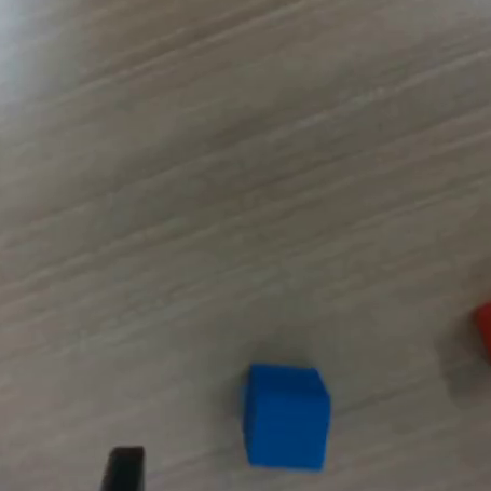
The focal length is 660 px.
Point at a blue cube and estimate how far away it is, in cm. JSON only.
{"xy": [288, 399], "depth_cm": 21.9}
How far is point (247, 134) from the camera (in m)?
0.229
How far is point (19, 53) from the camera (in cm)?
22.3
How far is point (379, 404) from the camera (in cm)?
24.6
